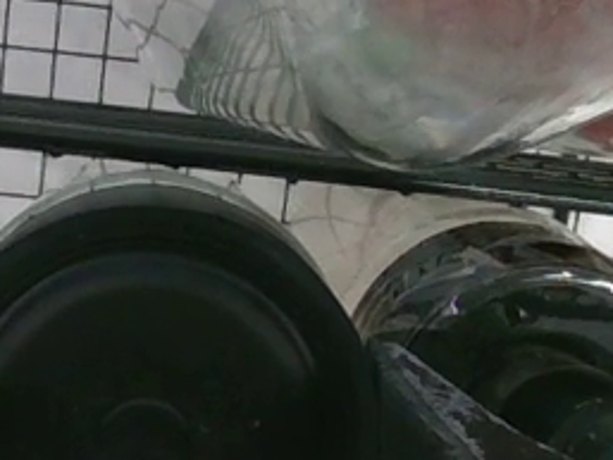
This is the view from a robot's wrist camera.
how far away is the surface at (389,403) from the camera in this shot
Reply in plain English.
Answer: From the lens, the surface at (389,403) is about 0.127 meters away.
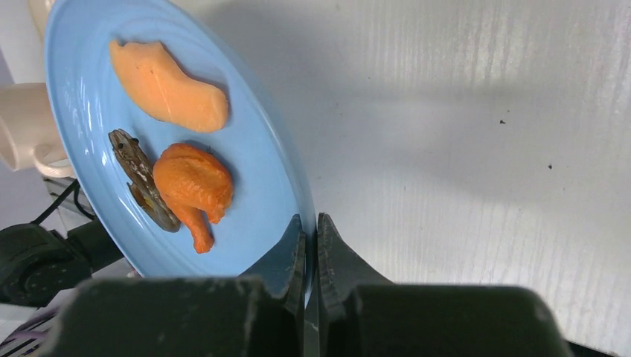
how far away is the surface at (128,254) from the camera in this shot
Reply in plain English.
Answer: From the lens, the surface at (128,254) is about 0.226 meters away.
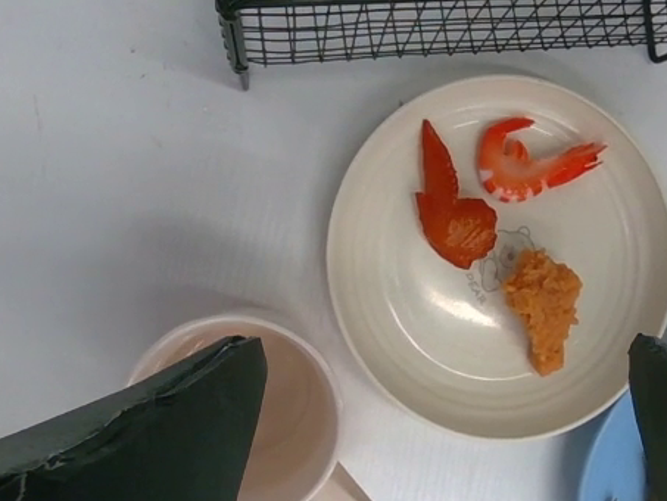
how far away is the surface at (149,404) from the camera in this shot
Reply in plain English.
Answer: From the lens, the surface at (149,404) is about 0.104 meters away.
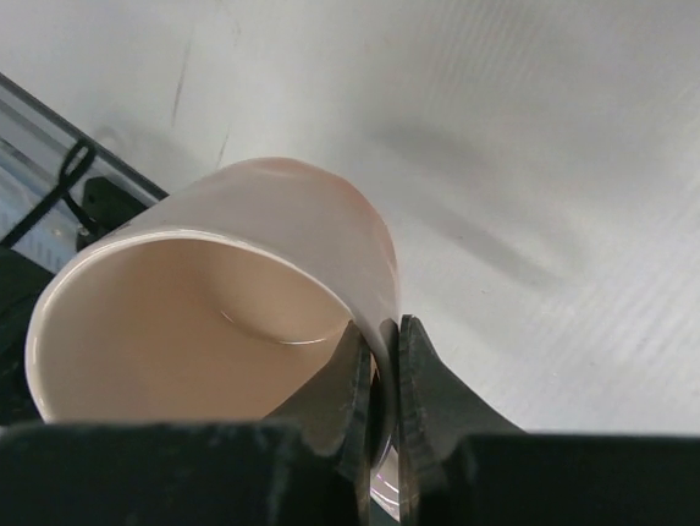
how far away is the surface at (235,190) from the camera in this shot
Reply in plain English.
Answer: From the lens, the surface at (235,190) is about 0.140 meters away.
